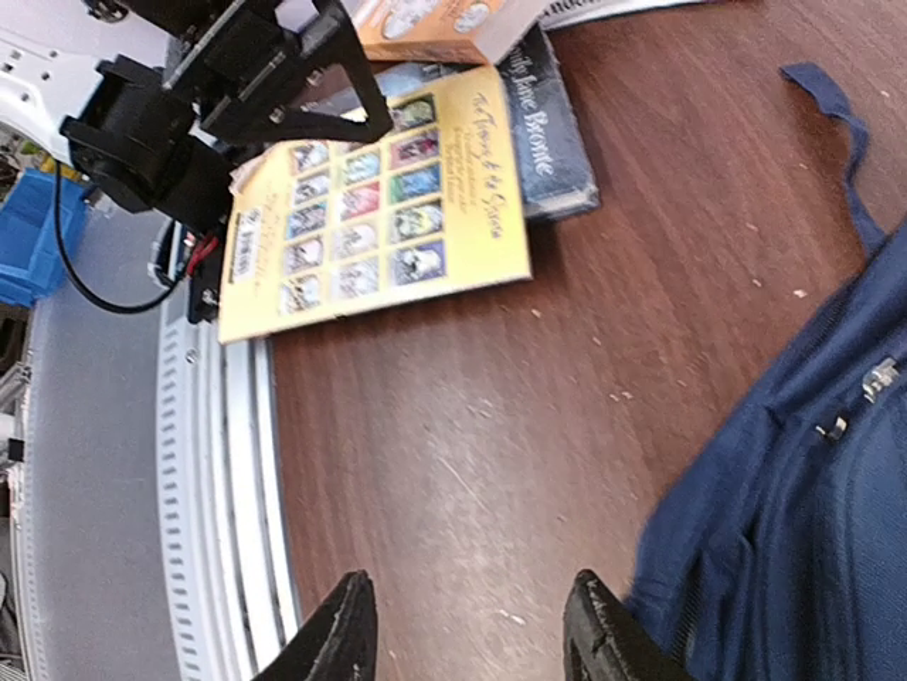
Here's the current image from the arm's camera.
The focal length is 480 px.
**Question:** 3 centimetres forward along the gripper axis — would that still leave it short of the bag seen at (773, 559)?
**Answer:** nope

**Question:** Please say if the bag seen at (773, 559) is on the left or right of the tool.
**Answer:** right

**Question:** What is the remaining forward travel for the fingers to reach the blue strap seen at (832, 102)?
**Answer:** roughly 16.0 centimetres

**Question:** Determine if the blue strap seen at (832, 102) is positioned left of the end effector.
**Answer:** nope

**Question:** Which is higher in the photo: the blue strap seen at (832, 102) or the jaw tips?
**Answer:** the blue strap seen at (832, 102)

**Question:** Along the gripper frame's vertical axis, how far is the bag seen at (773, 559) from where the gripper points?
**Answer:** down by 2.3 centimetres

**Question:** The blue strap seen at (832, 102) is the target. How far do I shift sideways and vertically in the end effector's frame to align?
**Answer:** right by 20.2 centimetres, then up by 13.0 centimetres

